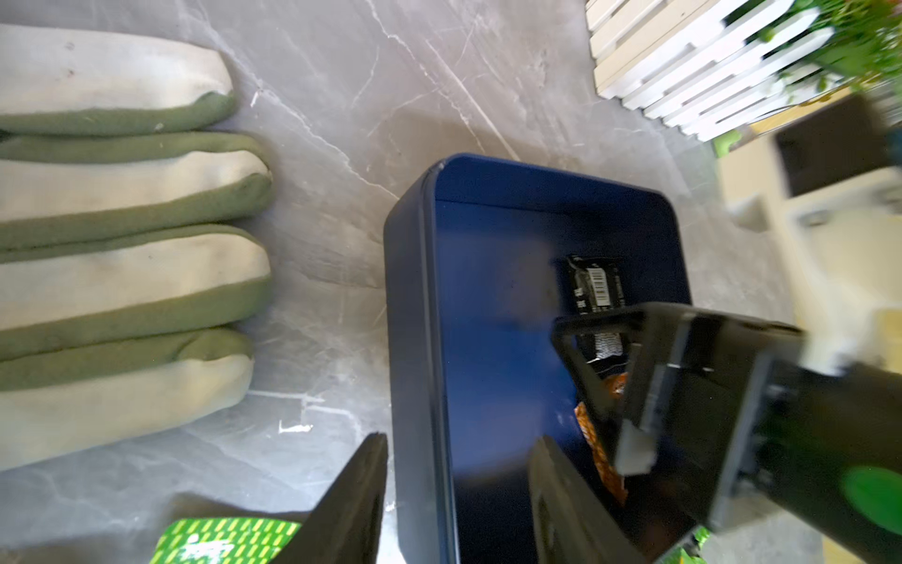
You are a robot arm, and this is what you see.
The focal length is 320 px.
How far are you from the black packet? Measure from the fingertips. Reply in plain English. Straight-line range from the fingertips to the black packet: 17.7 cm.
